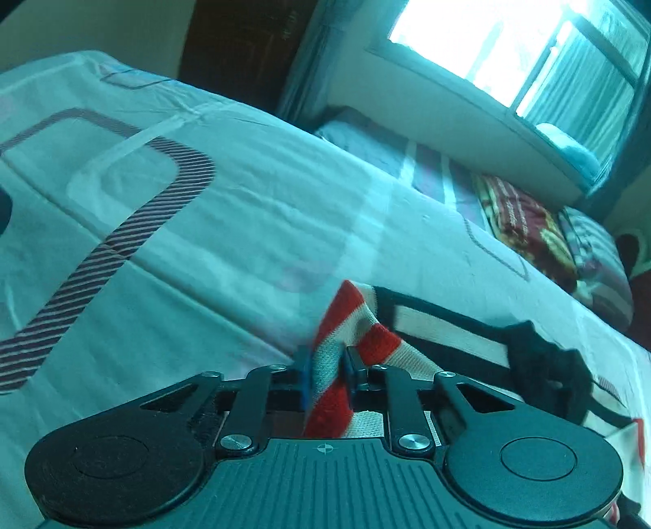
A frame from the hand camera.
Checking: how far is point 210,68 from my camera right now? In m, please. Roughly 1.525 m.
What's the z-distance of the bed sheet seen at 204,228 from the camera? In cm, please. Roughly 16.7 cm.
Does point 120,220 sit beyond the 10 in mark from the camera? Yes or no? No.
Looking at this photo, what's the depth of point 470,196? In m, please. Roughly 1.280 m.
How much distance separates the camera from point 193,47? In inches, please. Roughly 56.7 in.
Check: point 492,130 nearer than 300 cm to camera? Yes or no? Yes.
